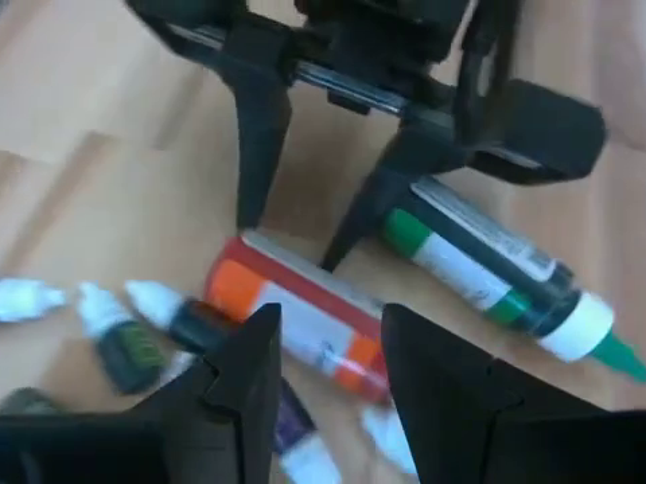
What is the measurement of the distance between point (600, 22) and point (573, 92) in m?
0.079

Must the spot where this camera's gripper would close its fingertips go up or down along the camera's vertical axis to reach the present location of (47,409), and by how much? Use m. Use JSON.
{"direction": "down", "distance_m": 0.039}

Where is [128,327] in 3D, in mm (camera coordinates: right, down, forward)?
(-73, 32, 160)

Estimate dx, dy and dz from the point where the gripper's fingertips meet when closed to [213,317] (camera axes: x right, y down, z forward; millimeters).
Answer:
(-44, 9, 55)

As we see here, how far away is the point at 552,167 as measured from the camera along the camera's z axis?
0.538 feet

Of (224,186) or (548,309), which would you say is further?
(224,186)

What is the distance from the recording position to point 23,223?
7.45 inches

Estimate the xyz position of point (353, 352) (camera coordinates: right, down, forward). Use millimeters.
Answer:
(10, 38, 151)

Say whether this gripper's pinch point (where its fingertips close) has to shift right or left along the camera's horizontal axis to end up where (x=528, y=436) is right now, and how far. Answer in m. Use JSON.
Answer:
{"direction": "right", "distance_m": 0.022}

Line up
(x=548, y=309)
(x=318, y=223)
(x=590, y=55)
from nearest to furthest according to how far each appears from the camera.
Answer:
(x=548, y=309)
(x=318, y=223)
(x=590, y=55)

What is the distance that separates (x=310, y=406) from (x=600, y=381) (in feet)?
0.407

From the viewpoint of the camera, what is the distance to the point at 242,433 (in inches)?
2.41

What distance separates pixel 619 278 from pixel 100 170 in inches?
10.06

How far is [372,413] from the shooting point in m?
0.173

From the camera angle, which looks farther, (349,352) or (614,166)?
(614,166)

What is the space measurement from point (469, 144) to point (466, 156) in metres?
0.014

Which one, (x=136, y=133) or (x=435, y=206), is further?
(x=136, y=133)

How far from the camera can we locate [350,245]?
0.185m

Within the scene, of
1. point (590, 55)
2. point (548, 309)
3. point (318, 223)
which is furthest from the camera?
point (590, 55)

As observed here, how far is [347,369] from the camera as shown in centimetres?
15.2

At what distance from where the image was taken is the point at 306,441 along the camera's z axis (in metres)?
0.151

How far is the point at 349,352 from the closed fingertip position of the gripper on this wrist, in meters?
0.046

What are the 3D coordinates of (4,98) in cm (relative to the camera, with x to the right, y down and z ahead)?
(-17.0, -7.6, 22.0)

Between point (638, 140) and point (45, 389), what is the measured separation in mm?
326

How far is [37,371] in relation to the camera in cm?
16.2

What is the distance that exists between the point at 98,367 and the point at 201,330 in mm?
46

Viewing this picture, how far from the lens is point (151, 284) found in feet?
0.563
